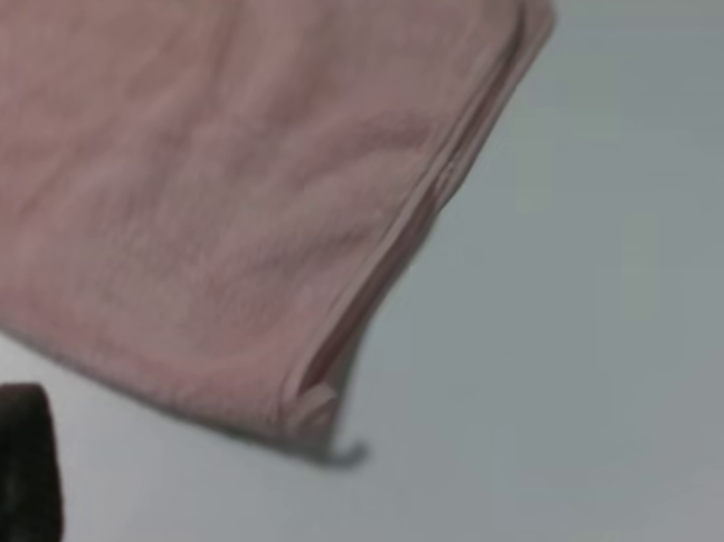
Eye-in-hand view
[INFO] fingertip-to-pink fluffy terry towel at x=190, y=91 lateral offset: Left by 0.106 meters.
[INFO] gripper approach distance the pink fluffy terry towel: 0.363 meters.
